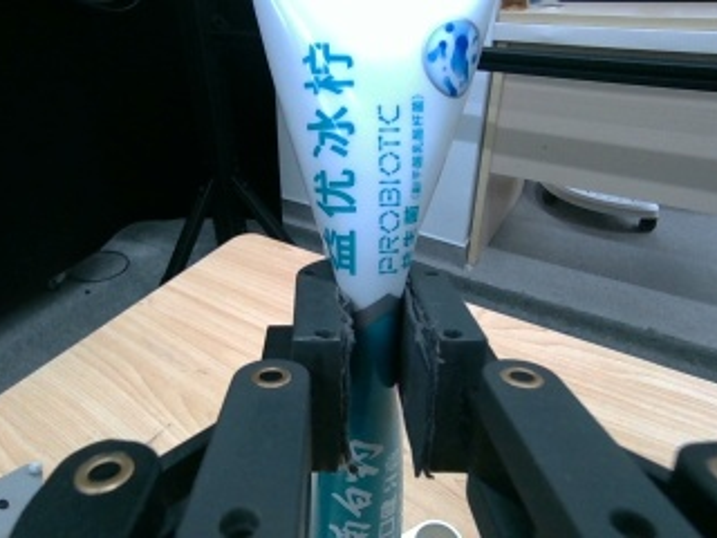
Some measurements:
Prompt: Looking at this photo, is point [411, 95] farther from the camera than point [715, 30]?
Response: no

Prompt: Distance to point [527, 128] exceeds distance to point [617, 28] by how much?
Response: Estimated 13.0in.

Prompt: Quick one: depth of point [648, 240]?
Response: I'd say 66.9in.

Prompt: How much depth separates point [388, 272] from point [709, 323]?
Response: I'd say 50.0in.

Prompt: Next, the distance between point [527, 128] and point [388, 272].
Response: The distance is about 52.7in.

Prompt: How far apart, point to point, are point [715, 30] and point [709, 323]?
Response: I'd say 30.8in.

